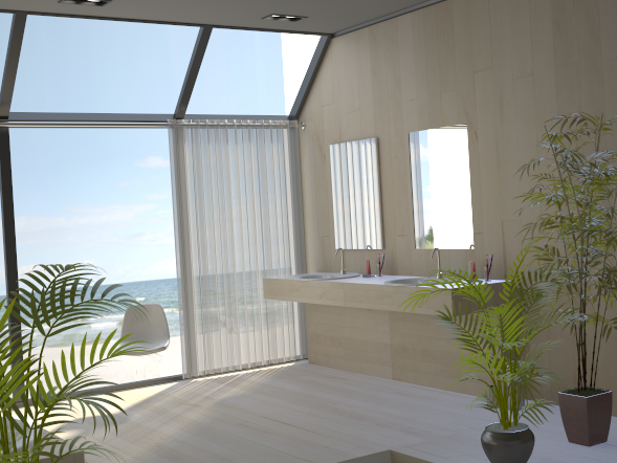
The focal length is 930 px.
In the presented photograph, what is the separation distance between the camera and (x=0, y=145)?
22.6 ft

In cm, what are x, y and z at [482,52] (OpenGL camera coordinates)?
(116, 119, -612)

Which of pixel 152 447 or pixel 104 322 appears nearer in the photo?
pixel 152 447

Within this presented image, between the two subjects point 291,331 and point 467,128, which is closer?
point 467,128

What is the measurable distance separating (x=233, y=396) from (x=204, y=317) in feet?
3.40

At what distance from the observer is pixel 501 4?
5.94 metres

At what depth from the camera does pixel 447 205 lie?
6528mm

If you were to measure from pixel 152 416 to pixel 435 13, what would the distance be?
3.39 meters

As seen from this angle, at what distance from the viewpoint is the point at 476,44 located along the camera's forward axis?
617 cm

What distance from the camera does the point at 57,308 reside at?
3405 millimetres

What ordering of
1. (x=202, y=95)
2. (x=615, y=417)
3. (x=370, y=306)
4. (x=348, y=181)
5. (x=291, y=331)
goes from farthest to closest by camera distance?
(x=202, y=95), (x=291, y=331), (x=348, y=181), (x=370, y=306), (x=615, y=417)

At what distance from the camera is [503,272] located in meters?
6.09

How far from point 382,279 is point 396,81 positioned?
1491 mm

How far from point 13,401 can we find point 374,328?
4.22 m

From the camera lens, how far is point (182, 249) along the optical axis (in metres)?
7.48

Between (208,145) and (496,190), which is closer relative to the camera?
(496,190)

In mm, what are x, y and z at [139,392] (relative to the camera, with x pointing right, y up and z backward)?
(-1283, -1227, -7194)

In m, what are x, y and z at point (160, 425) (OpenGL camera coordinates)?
(-0.93, -1.23, -5.98)

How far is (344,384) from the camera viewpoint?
6.92 meters

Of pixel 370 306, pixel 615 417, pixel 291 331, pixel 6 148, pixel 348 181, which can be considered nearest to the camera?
pixel 615 417

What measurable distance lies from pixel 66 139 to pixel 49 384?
14.5 meters

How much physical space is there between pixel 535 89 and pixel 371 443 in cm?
240

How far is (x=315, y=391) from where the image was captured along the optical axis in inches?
266
